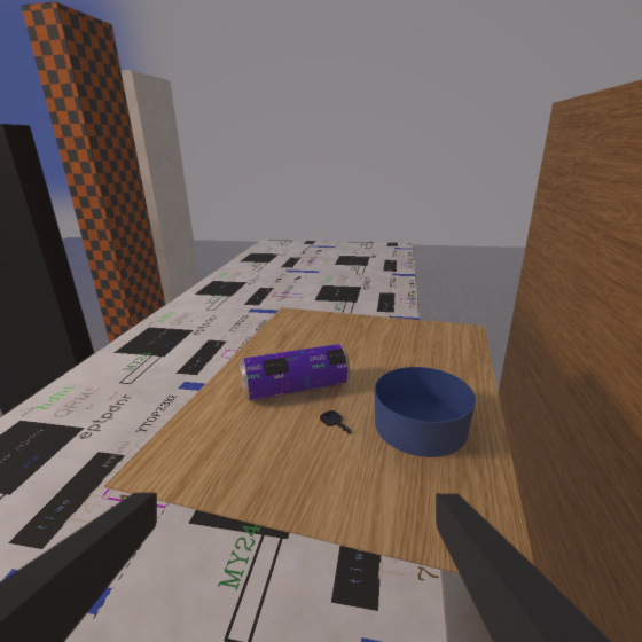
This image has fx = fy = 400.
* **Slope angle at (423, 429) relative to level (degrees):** 88 degrees
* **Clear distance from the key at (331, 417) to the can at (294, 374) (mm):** 40 millimeters
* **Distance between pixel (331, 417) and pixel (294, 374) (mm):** 70 millimeters
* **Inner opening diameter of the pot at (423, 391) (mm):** 103 millimeters
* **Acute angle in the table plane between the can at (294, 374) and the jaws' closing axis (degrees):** 17 degrees
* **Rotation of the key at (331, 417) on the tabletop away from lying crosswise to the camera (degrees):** 52 degrees
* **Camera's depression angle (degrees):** 24 degrees
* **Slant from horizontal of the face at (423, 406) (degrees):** 0 degrees
